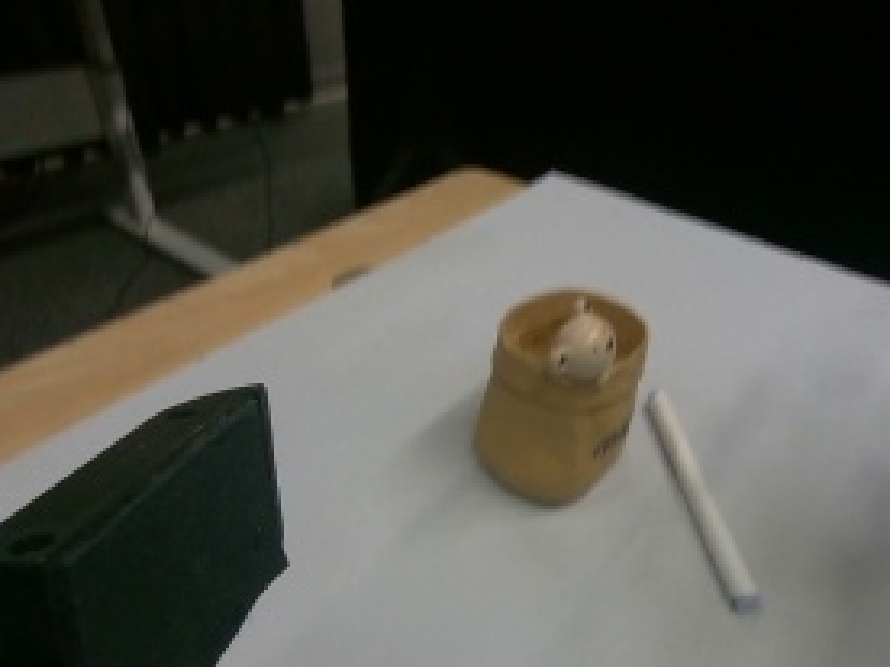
### Left or right: which direction should I push the white stick @ (701,494) to widen its gap from the photo's centre line?
right

### In 'from the camera, the white stick @ (701,494) is on the ___ of the small wooden cup @ (562,401)', which option is correct, right or left?
right

